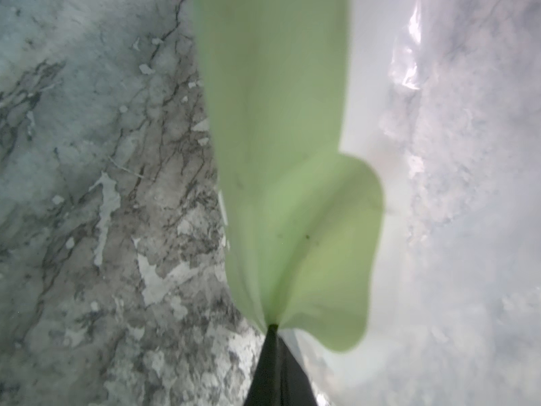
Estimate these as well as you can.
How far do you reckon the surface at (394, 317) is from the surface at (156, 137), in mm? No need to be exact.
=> The real-world distance between the surface at (394, 317) and the surface at (156, 137) is approximately 175 mm.
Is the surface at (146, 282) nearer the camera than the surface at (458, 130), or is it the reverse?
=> Between the surface at (146, 282) and the surface at (458, 130), the one closer to the camera is the surface at (146, 282).
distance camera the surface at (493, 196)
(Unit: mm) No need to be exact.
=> From where the picture was taken, the surface at (493, 196) is about 154 mm away.
